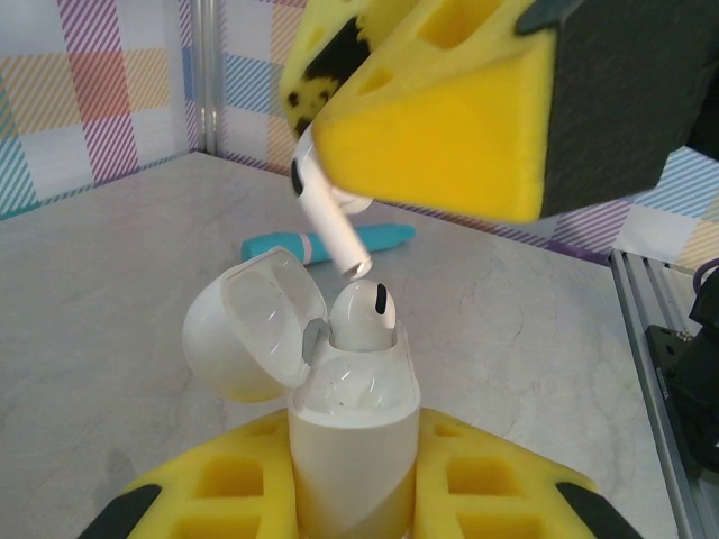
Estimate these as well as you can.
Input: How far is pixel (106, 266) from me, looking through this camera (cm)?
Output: about 46.1 cm
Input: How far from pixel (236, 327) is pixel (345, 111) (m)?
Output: about 0.037 m
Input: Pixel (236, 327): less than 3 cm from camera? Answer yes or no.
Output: no
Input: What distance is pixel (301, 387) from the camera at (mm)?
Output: about 67 mm
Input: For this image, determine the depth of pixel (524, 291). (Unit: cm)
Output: about 53.3 cm
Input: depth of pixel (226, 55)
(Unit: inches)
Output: about 30.6 in
